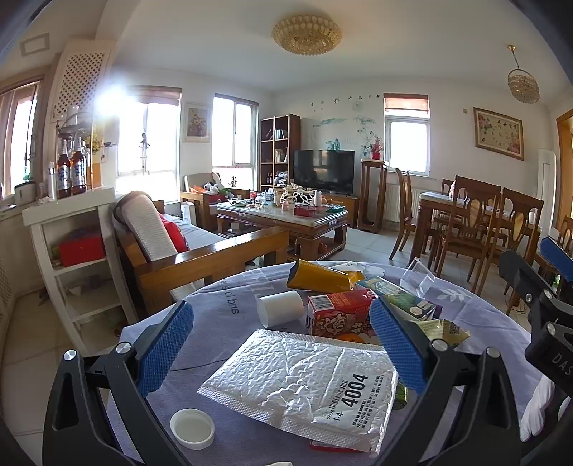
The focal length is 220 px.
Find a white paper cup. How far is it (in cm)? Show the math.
Location: (281, 308)
Endpoints: (277, 293), (283, 324)
Span in pixels = sqrt((283 - 277)^2 + (324 - 293)^2) = 32 px
Actual span ≈ 4.1 cm
Distance = focal length * actual span / span in pixels = 220 * 4.1 / 32 = 28.2 cm
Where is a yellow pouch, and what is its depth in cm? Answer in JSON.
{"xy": [321, 278], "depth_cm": 34.0}
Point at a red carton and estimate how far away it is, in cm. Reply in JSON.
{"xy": [338, 317], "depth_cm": 23.0}
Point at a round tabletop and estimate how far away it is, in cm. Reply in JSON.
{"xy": [222, 308], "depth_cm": 29.8}
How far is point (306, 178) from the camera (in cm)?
397.5
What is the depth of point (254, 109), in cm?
406.8
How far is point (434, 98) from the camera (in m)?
2.366
